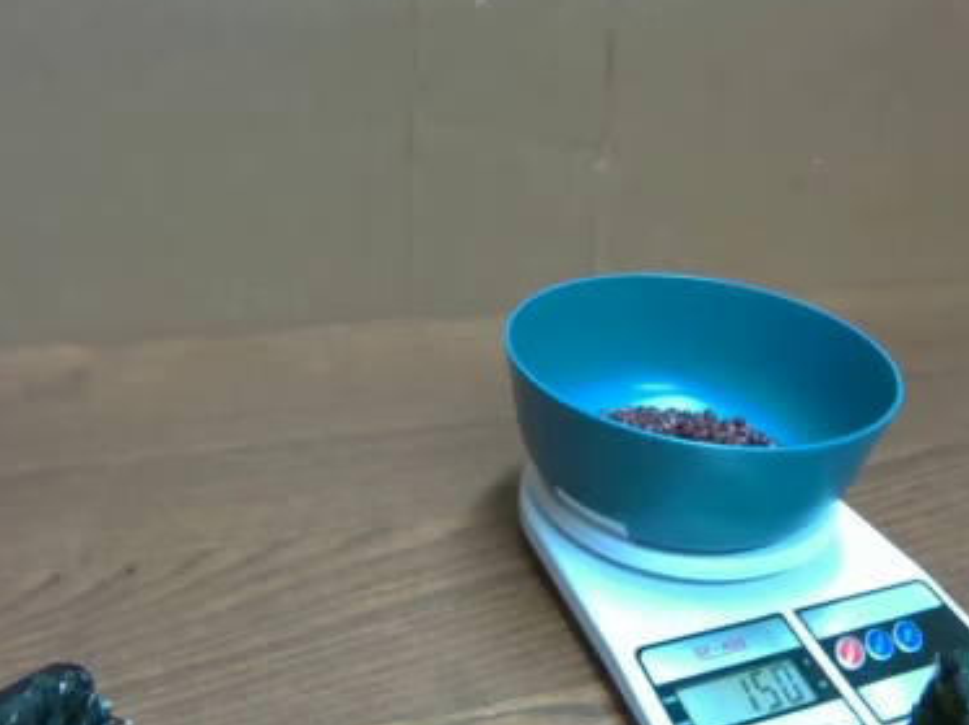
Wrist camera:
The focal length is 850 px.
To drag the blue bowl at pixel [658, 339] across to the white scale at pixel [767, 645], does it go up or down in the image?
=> Down.
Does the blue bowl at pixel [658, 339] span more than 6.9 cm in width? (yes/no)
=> Yes.
